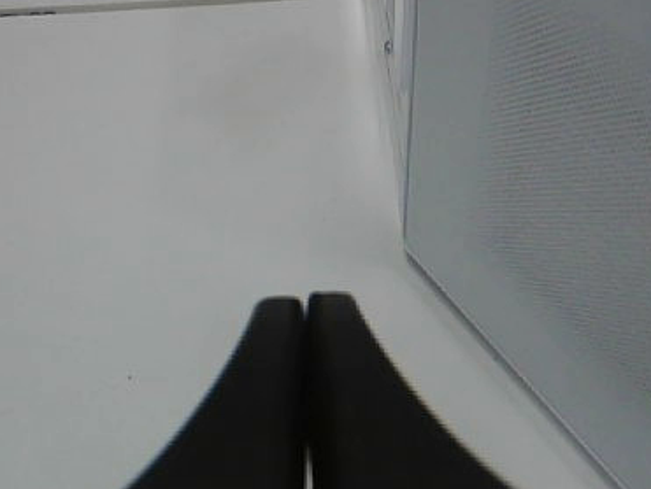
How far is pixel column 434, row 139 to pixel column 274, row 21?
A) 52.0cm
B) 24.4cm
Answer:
B)
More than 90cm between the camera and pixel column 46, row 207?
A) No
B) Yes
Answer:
A)
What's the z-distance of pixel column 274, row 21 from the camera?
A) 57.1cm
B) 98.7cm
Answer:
A)
